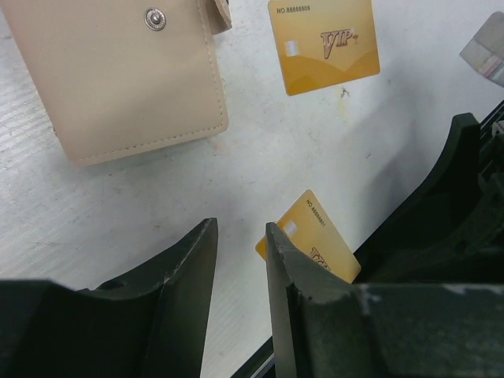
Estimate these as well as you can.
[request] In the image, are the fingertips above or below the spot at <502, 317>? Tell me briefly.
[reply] The fingertips appear above the spot at <502, 317> in the image.
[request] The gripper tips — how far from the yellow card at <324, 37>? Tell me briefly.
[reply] Around 13.4 cm, I'd say.
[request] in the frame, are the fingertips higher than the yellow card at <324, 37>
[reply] No.
